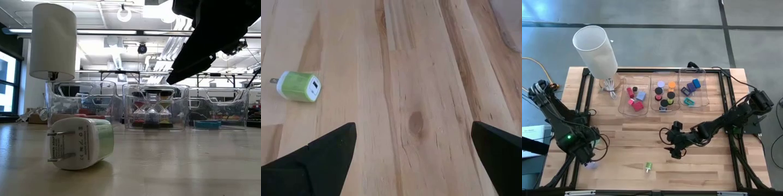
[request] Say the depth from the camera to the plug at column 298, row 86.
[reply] 19.9 cm
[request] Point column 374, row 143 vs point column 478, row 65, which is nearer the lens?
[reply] point column 374, row 143
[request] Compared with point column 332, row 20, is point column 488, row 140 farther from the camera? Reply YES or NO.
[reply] NO
